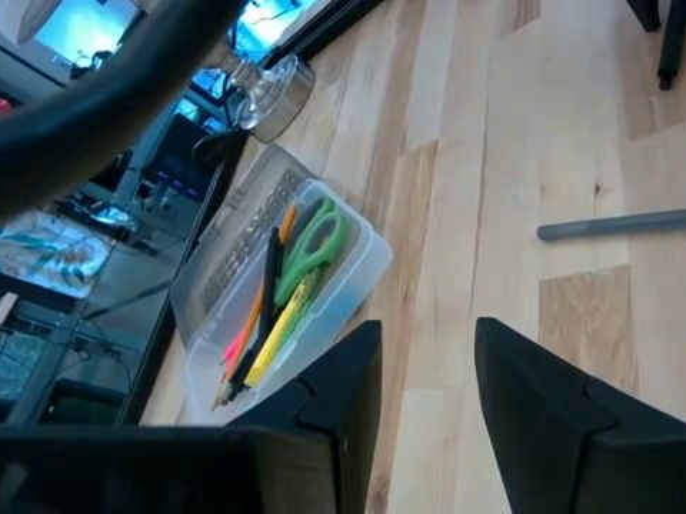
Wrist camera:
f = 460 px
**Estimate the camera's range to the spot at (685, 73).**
Around 0.23 m.

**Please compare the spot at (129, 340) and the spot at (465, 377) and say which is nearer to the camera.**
The spot at (465, 377).

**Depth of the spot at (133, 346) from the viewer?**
Around 3.35 m.

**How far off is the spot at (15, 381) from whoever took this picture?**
Around 2.85 m.

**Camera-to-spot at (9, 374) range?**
Around 2.86 m.

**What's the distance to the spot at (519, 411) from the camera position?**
Around 0.08 m.

